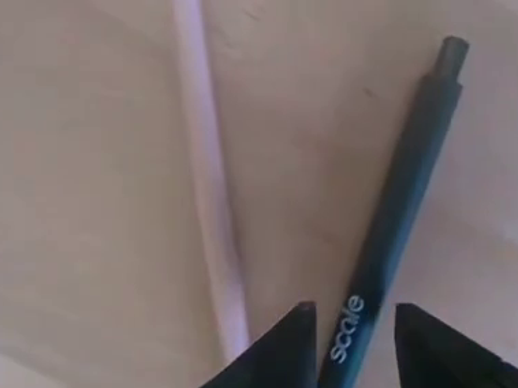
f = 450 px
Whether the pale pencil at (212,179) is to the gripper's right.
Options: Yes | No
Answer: No
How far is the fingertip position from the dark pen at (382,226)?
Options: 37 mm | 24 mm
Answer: 24 mm
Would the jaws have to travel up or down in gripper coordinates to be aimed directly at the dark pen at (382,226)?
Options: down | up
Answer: up
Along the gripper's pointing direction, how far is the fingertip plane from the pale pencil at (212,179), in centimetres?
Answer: 1.4 cm
